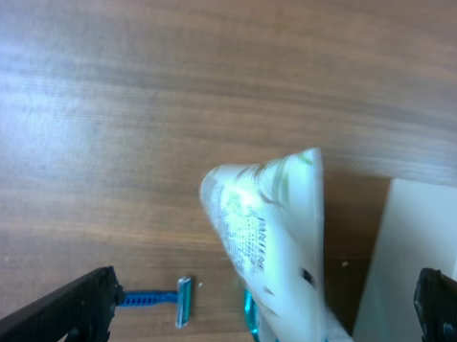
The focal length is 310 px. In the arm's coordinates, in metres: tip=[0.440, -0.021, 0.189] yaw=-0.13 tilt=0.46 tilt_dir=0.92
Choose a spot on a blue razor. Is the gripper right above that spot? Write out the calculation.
Blue razor: at (138, 298)
Spot straight below the gripper: (249, 257)
Error right in the image ≈ -0.067 m
Error up in the image ≈ -0.090 m
Image right, in the arm's axes = (cos(yaw), sin(yaw)) = (cos(-0.13), sin(-0.13)) = (0.992, -0.130)
Image up, in the arm's axes = (-sin(yaw), cos(yaw)) = (0.130, 0.992)
Move = error right × image right + error up × image up = -0.067 × (0.992, -0.130) + (-0.090) × (0.130, 0.992) = (-0.078, -0.081) m
Target = tip + move = (0.440, -0.021) + (-0.078, -0.081) = (0.362, -0.102) m
Distance to move = √((-0.078)² + (-0.081)²) = 0.112 m
Lined up (within 0.02 m)? 0.112 ≥ 0.02, so no
